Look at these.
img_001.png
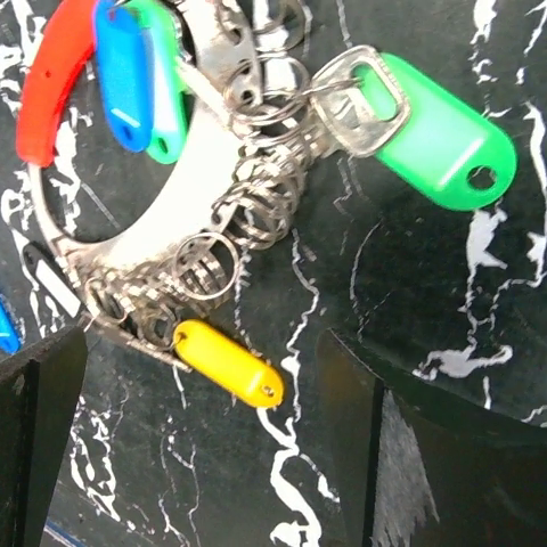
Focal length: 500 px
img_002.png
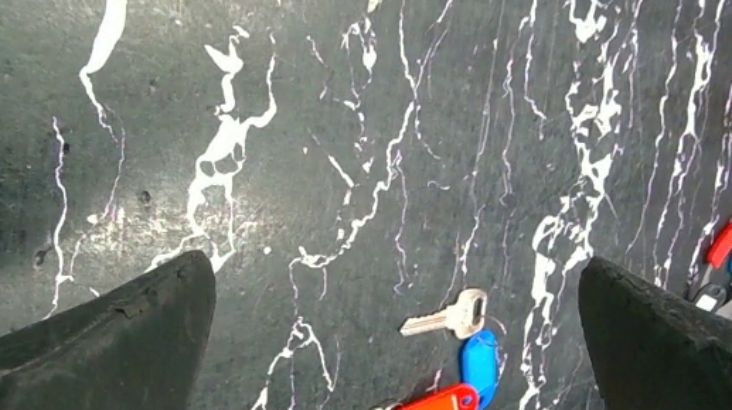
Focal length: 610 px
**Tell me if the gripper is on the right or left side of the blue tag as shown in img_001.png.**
right

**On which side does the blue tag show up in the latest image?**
right

